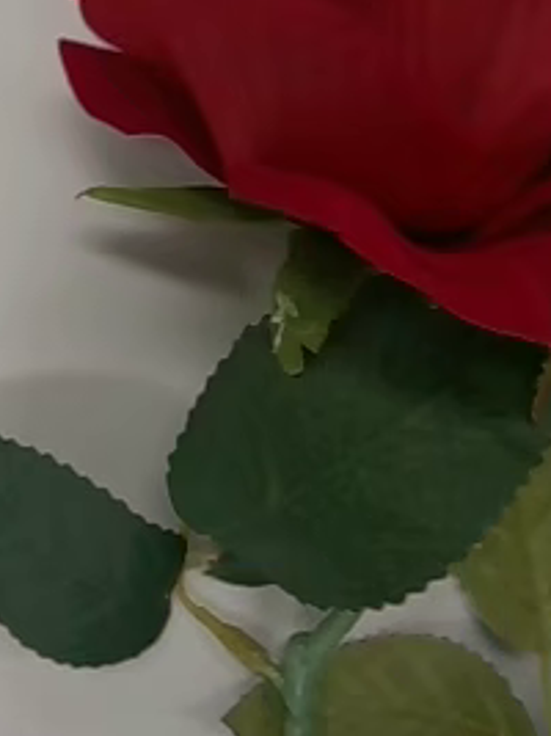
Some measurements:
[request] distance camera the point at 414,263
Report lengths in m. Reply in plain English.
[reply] The depth of the point at 414,263 is 0.132 m.
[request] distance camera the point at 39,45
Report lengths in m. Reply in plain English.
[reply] The depth of the point at 39,45 is 0.176 m.
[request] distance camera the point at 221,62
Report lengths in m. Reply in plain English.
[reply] The depth of the point at 221,62 is 0.130 m.
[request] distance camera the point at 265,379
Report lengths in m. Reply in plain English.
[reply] The depth of the point at 265,379 is 0.156 m.
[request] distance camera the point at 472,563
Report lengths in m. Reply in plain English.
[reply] The depth of the point at 472,563 is 0.202 m.
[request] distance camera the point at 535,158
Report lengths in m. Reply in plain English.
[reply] The depth of the point at 535,158 is 0.138 m.
